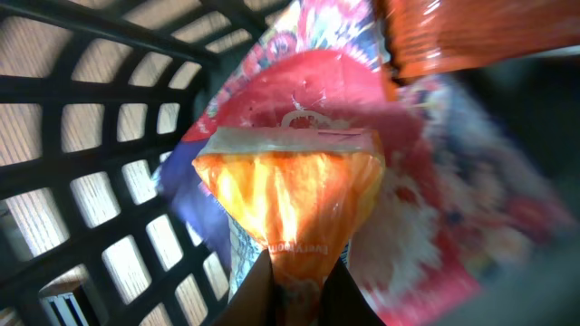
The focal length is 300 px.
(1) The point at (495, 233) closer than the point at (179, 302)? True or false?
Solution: True.
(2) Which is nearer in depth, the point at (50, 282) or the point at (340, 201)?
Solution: The point at (340, 201).
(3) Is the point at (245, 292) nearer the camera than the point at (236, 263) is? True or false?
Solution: True.
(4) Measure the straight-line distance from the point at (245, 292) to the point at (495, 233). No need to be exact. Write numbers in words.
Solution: Nine centimetres.
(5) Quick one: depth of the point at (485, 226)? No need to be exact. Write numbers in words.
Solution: Ten centimetres.
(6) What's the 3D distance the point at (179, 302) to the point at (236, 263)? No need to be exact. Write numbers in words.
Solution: Six centimetres.
